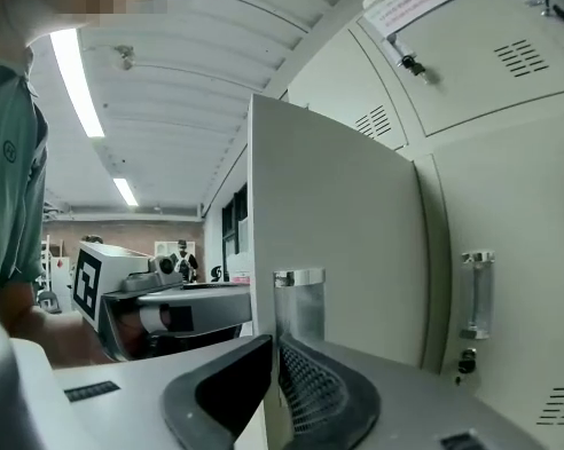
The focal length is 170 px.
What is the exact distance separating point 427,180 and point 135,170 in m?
3.44

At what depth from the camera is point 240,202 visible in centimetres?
314.4

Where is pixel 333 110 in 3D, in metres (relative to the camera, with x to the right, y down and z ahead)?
(0.120, -0.273, 0.374)

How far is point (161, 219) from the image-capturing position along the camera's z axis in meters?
3.72

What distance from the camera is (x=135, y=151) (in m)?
1.94

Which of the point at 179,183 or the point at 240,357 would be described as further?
the point at 179,183

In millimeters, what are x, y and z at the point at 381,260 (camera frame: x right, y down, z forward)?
(91, 31, 145)

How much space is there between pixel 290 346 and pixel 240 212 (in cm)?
312.4

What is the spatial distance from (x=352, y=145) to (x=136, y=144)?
2.79 meters

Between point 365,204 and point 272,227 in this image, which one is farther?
point 365,204

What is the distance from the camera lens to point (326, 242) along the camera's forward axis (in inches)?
4.92

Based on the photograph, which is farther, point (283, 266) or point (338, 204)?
point (338, 204)

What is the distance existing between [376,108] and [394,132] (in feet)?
0.23

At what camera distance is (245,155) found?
2.19m

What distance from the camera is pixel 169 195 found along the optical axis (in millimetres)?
3399

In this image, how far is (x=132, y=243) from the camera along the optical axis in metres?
3.35

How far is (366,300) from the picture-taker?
0.13 meters
